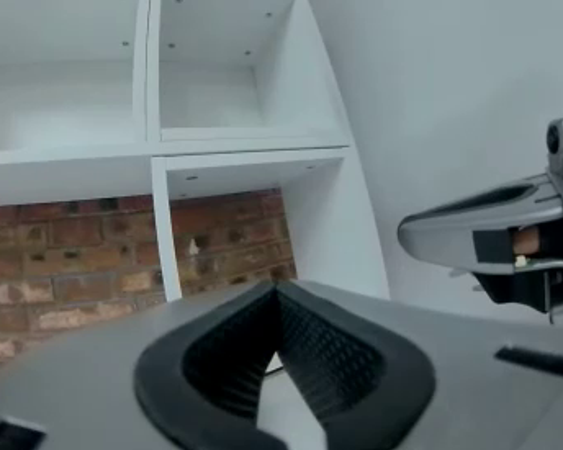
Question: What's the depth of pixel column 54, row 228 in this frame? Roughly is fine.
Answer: 41 cm

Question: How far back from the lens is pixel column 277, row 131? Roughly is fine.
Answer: 30 cm

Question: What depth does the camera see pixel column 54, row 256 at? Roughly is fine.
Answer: 41 cm

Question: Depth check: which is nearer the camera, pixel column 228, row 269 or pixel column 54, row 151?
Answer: pixel column 54, row 151

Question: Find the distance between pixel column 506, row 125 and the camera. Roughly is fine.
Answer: 40 cm

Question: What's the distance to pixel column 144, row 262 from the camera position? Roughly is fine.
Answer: 49 cm

